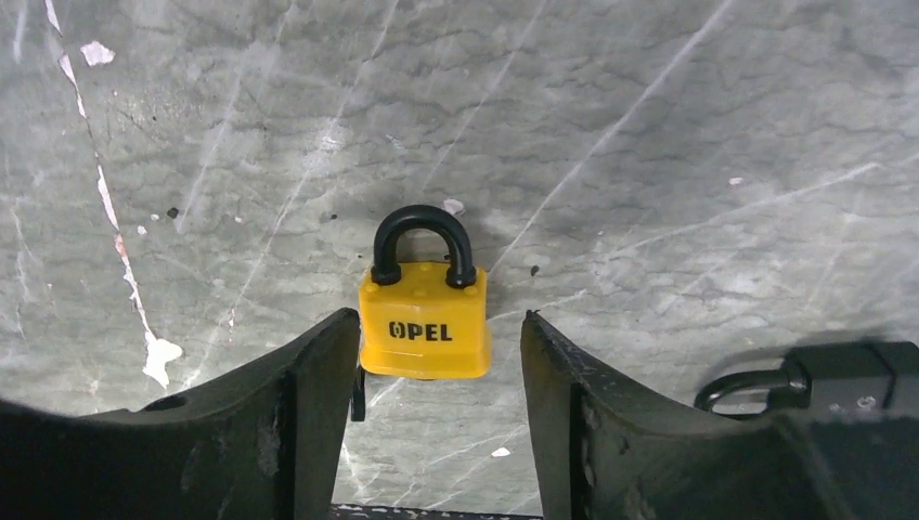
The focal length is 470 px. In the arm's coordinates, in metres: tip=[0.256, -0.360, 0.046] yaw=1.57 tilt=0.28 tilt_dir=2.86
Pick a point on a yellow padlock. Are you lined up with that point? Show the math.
Yellow padlock: pixel (423, 297)
Spot straight below the gripper: (437, 288)
Offset right in the picture ≈ -0.005 m
Offset up in the picture ≈ -0.002 m
Picture right, in the arm's axes = (cos(yaw), sin(yaw)) = (cos(1.57), sin(1.57)) = (0.001, 1.000)
Picture up, in the arm's axes = (-sin(yaw), cos(yaw)) = (-1.000, 0.001)
Move = offset right × picture right + offset up × picture up = -0.005 × (0.001, 1.000) + (-0.002) × (-1.000, 0.001) = (0.002, -0.005) m
Goal = tip + move = (0.256, -0.360) + (0.002, -0.005) = (0.258, -0.365) m
Length of the move = √(0.002² + (-0.005)²) = 0.005 m
Lined up (within 0.02 m)? 0.005 < 0.02, so yes
